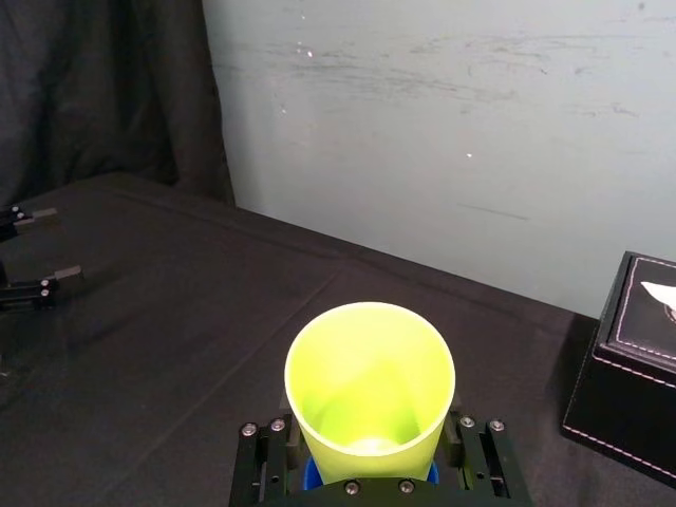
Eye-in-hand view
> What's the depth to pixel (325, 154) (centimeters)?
approx. 85.0 centimeters
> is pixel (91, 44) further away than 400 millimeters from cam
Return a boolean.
true
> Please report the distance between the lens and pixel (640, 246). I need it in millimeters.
approx. 589 millimeters
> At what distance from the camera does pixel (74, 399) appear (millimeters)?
approx. 361 millimeters
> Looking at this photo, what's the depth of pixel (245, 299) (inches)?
approx. 18.3 inches
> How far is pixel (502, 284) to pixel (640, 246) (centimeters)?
approx. 22.4 centimeters
